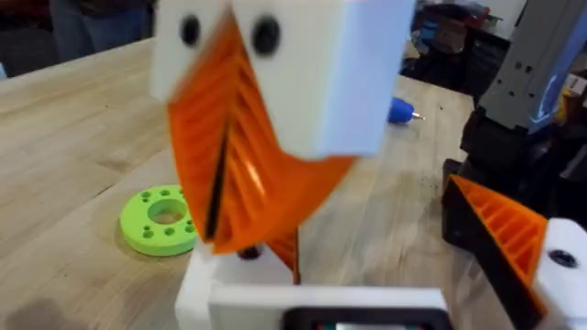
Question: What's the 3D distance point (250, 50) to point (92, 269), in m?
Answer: About 0.291 metres.

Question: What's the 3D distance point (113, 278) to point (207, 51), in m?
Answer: About 0.259 metres.

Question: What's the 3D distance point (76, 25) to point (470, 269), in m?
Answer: About 1.370 metres.

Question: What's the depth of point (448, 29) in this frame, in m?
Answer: About 1.751 metres.

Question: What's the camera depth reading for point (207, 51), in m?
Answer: About 0.126 metres.

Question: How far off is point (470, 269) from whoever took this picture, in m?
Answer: About 0.388 metres.

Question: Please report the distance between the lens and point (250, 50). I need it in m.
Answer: About 0.105 metres.

